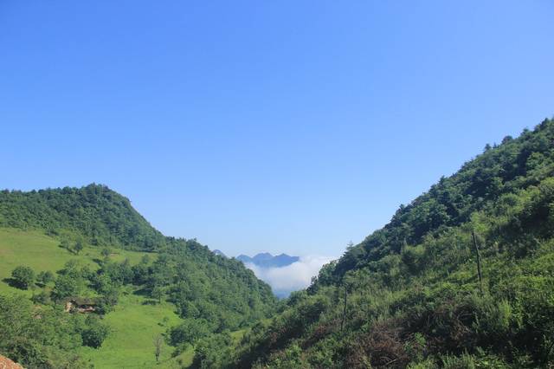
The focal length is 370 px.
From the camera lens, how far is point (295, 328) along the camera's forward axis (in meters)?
33.3

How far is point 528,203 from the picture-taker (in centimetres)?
2756

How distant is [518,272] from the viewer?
19.1 meters

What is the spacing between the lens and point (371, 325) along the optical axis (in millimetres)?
22578

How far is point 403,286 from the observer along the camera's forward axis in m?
29.0

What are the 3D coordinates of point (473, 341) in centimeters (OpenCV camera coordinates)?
(826, 659, 1566)

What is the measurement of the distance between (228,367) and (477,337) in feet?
85.4

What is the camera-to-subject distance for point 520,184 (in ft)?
144

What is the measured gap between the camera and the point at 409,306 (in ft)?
74.2

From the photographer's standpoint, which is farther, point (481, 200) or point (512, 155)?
point (512, 155)

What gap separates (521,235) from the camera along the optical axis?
24797 mm

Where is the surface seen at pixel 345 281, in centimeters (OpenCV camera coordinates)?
(866, 1214, 4697)

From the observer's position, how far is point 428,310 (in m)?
19.9

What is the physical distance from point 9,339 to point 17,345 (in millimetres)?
1299

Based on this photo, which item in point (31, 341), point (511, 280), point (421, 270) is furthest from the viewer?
point (31, 341)

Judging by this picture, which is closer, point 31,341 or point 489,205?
point 489,205

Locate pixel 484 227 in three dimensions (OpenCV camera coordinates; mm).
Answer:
(17753, 3669, 31969)

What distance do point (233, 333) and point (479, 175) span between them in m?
55.6

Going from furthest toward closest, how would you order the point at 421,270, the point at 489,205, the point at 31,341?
1. the point at 31,341
2. the point at 489,205
3. the point at 421,270

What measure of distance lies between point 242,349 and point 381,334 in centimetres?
2236

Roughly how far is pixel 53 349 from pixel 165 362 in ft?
59.2

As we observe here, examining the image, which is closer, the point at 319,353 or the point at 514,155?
the point at 319,353

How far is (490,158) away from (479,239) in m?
58.9
